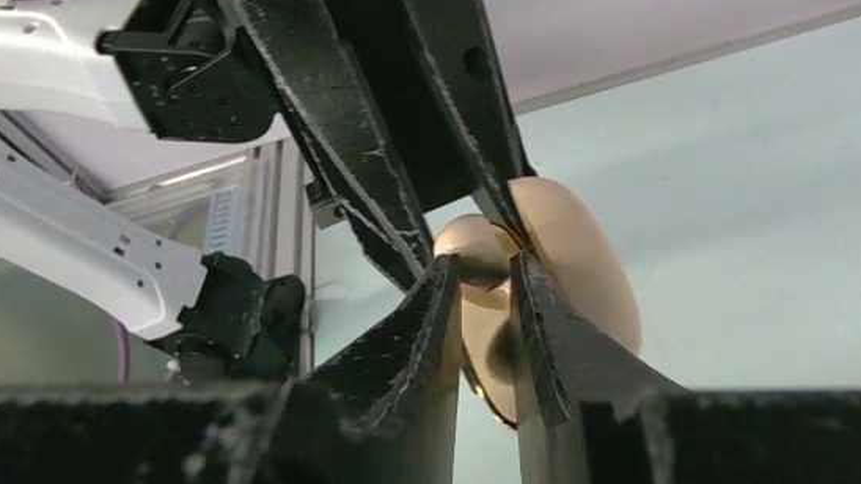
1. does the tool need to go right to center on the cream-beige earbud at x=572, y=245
Yes
